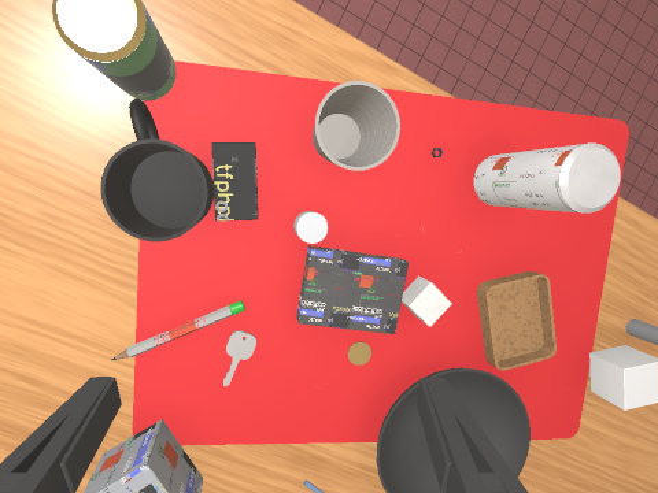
Check whether the can @ (118, 44) lies at a greater depth than the pencil @ (181, 330). Return JSON.

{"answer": false}

How far off is the box @ (235, 181) from whoever took this picture (inches)? Return JSON.

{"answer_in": 15.0}

How much distance separates the camera from the mug @ (155, 184) (inches)? Return JSON.

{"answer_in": 15.7}

How far into the scene is the cylinder @ (311, 226), counting from the camera (inches)? Return JSON.

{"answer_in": 16.3}

